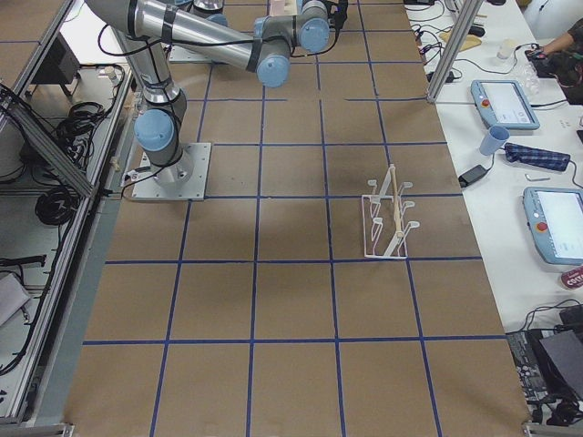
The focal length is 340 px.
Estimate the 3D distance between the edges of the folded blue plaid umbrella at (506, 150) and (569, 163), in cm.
24.4
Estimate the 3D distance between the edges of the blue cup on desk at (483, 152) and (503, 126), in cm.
12.2
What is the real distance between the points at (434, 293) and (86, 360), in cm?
100.7
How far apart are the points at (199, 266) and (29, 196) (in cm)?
155.5
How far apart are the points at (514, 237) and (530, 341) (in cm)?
38.2
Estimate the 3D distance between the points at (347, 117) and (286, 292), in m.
0.763
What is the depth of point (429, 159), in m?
1.255
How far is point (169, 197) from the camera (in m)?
1.179
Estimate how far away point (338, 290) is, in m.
1.013
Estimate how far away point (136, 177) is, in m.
1.215
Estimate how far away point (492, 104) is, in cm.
145.2
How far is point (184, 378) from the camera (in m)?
0.901
